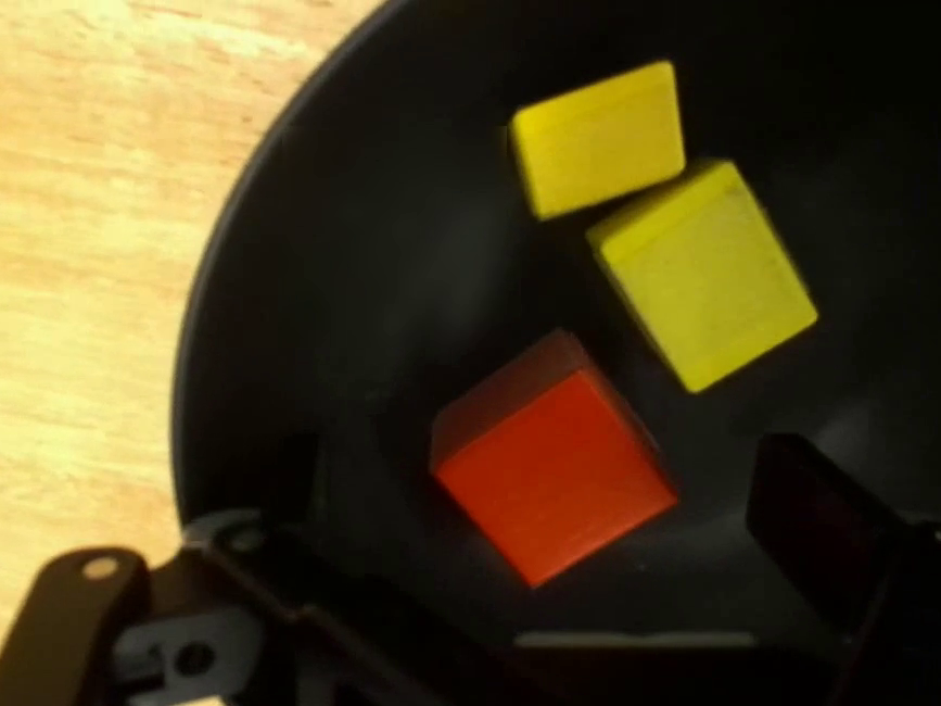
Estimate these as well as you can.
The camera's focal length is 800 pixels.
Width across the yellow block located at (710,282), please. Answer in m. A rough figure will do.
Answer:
It's about 0.03 m across.
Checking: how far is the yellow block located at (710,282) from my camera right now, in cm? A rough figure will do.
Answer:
That's 15 cm.
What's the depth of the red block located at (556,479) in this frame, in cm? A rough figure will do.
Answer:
Estimated at 15 cm.
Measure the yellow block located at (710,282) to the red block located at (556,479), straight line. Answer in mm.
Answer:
approx 46 mm
